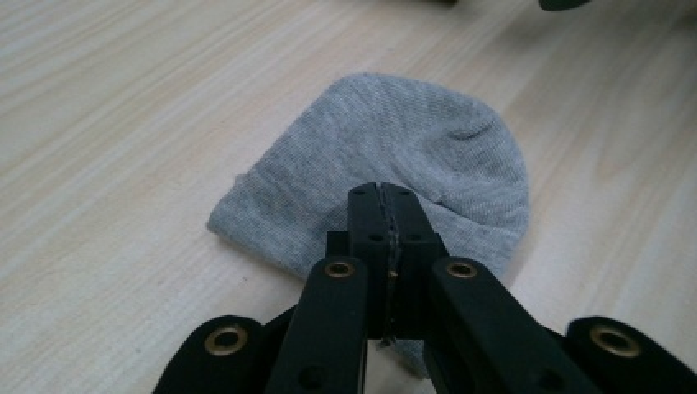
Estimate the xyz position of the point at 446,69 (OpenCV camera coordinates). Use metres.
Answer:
(0.042, -0.056, 0.155)

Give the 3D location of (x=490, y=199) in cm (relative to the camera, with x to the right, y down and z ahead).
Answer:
(4.1, 0.1, 10.2)

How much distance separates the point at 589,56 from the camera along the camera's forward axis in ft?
0.53

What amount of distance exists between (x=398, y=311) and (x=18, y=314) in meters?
0.11

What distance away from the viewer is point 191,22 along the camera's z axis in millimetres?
165

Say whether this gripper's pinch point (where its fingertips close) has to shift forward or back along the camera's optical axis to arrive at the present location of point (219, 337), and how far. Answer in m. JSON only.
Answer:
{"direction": "back", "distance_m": 0.054}

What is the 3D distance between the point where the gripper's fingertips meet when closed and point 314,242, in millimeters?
26

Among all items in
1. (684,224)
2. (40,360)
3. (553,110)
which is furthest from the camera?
(553,110)

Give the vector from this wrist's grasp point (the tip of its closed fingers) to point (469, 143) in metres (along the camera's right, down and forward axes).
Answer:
(0.029, -0.025, 0.001)

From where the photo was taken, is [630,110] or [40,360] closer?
[40,360]

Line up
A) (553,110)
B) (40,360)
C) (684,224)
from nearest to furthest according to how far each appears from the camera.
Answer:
(40,360) → (684,224) → (553,110)

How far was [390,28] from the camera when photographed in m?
0.17

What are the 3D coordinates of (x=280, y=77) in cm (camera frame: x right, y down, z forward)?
(-2.9, -5.0, 15.0)

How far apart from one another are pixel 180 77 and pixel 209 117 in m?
0.03

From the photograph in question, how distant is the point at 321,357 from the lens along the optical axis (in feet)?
0.16

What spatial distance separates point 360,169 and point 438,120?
0.124ft

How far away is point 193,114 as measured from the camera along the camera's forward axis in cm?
14.0

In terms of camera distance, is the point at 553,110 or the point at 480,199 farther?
the point at 553,110

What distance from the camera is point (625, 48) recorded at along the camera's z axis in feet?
0.54

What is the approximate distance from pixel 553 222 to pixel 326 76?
10.4 cm

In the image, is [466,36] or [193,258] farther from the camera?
[466,36]

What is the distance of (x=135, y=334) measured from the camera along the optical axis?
0.336ft

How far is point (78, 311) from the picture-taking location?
0.10 meters

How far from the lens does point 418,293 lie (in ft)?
0.24

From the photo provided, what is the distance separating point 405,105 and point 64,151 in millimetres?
126

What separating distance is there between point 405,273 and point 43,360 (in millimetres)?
104

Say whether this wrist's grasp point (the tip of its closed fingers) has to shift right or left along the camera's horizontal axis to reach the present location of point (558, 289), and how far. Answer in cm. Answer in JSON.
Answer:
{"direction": "right", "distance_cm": 5.6}
